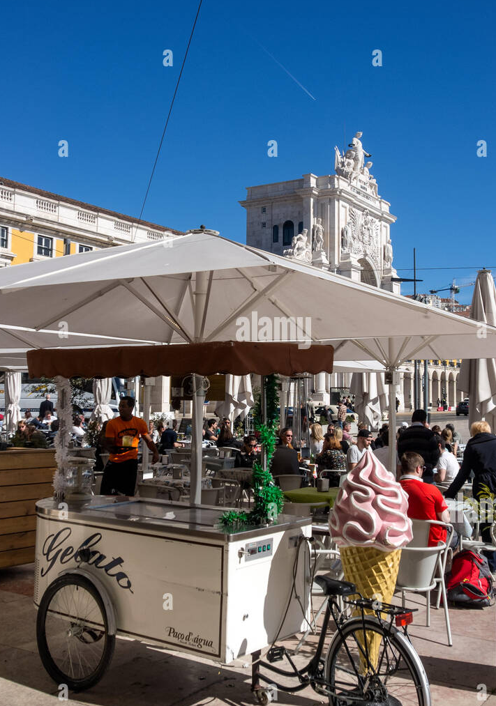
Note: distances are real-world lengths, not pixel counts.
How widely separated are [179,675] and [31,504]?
332 cm

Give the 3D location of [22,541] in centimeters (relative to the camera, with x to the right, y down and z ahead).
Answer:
(-245, 205, 724)

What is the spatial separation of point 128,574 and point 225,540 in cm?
82

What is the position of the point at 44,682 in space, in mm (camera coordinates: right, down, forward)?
(-1372, 2234, 4477)

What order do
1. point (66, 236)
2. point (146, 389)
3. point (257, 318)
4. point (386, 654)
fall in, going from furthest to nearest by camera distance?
point (66, 236) > point (146, 389) > point (257, 318) > point (386, 654)

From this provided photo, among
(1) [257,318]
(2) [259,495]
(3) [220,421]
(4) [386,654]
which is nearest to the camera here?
(4) [386,654]

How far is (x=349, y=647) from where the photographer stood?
3552mm

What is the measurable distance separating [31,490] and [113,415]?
18.5 metres

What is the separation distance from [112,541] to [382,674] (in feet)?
5.96

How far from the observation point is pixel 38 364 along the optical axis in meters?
4.88

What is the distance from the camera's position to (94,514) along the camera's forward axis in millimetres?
4406

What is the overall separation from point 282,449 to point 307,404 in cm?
1074

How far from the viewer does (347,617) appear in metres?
3.76

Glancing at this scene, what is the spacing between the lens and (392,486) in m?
3.90

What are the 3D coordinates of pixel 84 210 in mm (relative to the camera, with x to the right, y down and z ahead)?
(-10493, -9160, 42814)

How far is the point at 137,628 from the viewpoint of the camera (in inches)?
159

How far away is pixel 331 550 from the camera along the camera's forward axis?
16.7 ft

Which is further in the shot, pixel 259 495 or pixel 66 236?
pixel 66 236

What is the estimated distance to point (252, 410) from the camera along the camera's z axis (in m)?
4.84

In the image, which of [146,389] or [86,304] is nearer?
[86,304]

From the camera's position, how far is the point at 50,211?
40.9 metres

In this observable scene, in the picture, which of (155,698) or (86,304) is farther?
(86,304)

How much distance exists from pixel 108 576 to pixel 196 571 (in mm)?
747
